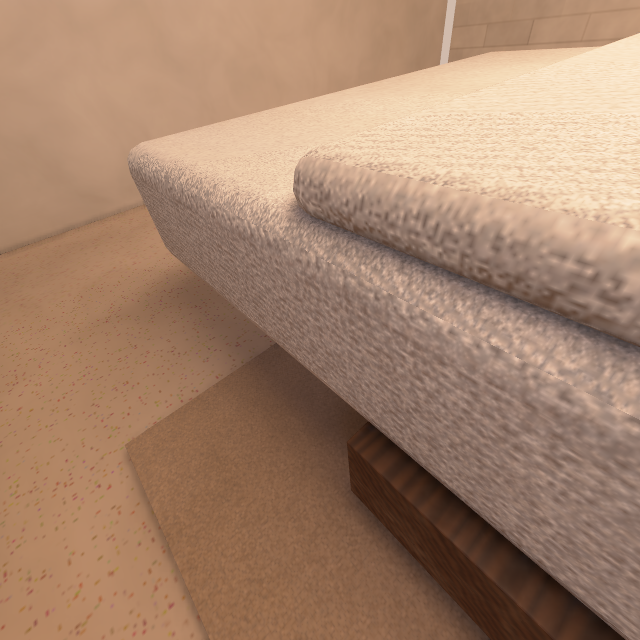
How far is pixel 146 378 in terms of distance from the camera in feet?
3.260

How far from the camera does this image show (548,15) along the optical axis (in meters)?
2.576

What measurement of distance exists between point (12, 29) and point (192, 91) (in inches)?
33.03

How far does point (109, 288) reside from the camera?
1403 millimetres

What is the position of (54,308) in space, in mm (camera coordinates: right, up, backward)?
(-1118, 48, -1330)

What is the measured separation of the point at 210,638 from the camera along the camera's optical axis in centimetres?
52.6

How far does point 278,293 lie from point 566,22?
145.42 inches

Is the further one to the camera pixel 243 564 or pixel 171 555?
pixel 171 555

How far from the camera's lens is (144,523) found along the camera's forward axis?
68.8 centimetres

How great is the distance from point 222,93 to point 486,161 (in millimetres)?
2472

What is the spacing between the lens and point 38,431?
34.97 inches

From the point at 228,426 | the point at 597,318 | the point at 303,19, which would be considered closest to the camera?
the point at 597,318

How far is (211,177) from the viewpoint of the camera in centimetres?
56.9

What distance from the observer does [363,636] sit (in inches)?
20.09

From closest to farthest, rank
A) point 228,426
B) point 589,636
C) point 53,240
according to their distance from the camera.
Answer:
point 589,636
point 228,426
point 53,240

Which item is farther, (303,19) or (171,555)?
(303,19)

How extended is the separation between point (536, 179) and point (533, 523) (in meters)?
0.327

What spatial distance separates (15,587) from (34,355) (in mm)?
764

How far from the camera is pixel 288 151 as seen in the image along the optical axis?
626 mm

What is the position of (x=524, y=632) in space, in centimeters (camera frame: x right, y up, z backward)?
(24.2, -37.0, -37.4)

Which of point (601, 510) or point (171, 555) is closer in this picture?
point (601, 510)

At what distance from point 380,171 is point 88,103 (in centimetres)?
221.6

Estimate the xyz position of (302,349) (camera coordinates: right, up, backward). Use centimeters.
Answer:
(-3.1, -5.2, -55.6)
